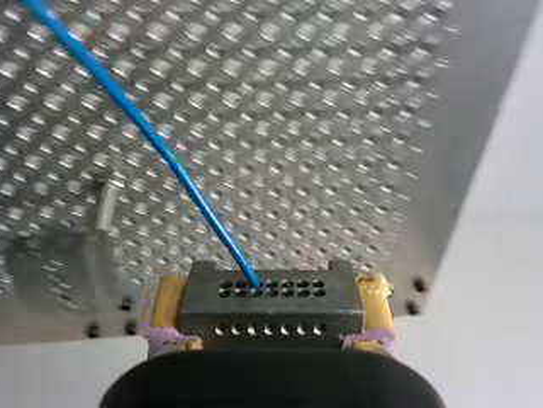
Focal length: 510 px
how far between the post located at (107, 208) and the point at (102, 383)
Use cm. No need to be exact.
22cm
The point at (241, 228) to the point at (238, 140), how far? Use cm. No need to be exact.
7cm
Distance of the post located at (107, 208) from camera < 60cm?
yes
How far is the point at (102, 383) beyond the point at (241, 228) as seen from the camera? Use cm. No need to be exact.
8cm
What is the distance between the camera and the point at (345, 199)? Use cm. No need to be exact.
36cm
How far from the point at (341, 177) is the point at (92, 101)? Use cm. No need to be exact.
16cm
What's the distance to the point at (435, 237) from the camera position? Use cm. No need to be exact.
39cm
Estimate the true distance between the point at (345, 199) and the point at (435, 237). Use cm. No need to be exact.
8cm
